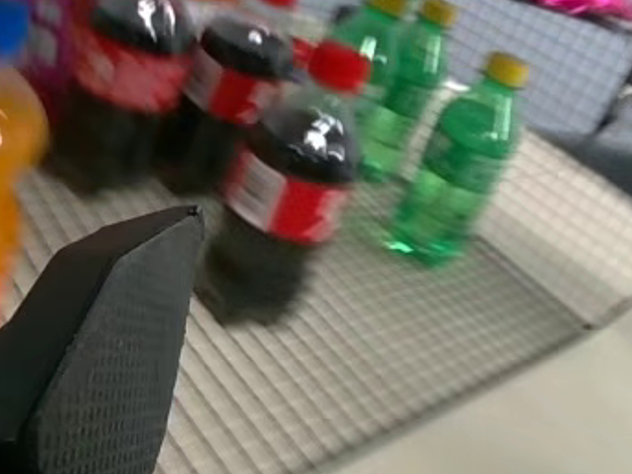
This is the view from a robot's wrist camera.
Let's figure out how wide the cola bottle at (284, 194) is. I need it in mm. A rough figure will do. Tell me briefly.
My estimate is 59 mm.

